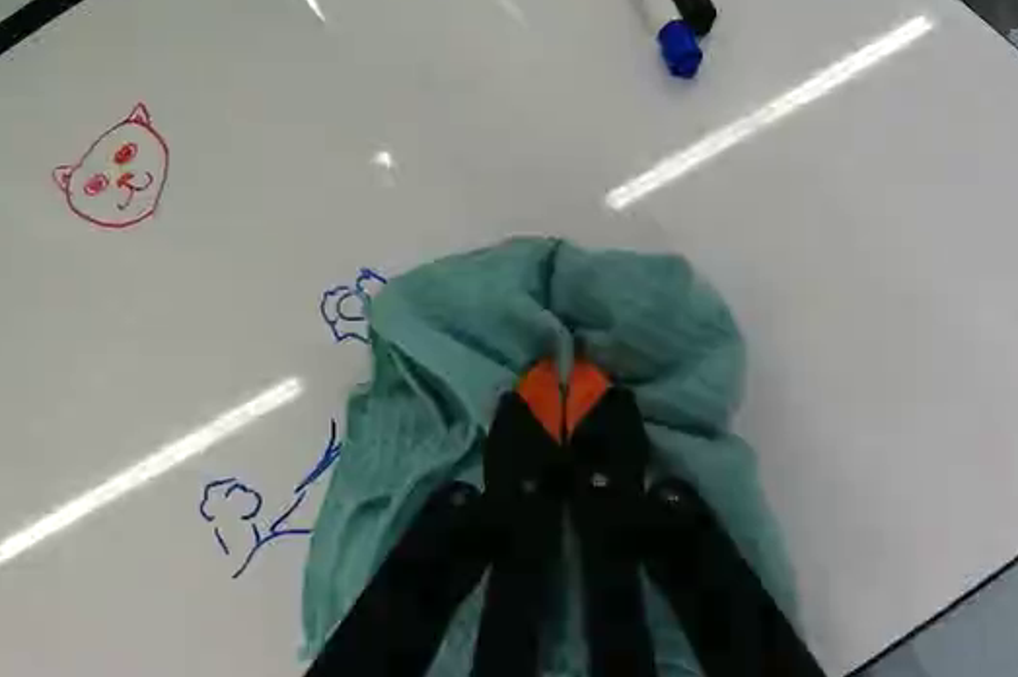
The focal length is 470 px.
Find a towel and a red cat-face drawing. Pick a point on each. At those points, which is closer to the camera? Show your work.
Towel: pixel (672, 325), depth ≈ 17.8 cm
Red cat-face drawing: pixel (117, 176), depth ≈ 29.3 cm
Comparison: 17.8 < 29.3
Closer: towel
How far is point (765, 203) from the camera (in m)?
0.232
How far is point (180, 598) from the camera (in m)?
0.215
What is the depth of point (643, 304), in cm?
17.7
